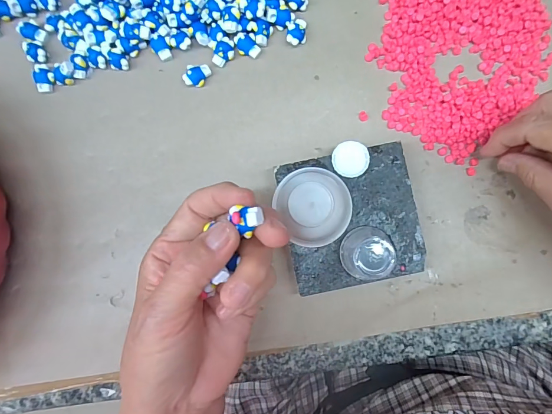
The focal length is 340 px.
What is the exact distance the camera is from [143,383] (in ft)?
0.584

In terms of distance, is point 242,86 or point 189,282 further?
point 242,86

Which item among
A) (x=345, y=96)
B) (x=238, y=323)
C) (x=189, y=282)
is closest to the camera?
(x=189, y=282)

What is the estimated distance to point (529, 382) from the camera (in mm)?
279

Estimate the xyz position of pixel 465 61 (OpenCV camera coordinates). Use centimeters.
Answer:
(15.2, -11.7, 26.1)

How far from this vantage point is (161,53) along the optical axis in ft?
0.951

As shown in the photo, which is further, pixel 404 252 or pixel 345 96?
pixel 345 96

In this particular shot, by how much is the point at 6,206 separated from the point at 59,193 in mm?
36

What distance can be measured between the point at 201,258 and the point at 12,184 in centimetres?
23.0

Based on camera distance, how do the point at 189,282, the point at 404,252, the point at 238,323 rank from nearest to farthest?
1. the point at 189,282
2. the point at 238,323
3. the point at 404,252

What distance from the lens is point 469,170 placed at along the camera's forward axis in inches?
10.02

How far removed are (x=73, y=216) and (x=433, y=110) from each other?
0.987 ft

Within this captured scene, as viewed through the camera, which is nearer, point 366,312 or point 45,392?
point 366,312

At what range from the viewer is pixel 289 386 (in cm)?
33.2

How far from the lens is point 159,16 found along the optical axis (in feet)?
0.921

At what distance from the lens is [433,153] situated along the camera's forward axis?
26.0 cm

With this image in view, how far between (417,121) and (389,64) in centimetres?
5.1

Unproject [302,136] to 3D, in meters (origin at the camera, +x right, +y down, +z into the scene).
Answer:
(0.022, -0.057, 0.274)

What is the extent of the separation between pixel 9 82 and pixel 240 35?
0.202m

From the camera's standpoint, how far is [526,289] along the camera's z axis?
0.810 feet

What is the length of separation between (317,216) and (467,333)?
0.527 feet

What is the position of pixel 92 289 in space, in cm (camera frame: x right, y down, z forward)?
(-14.4, 6.6, 28.9)

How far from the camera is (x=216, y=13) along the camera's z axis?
0.898 ft
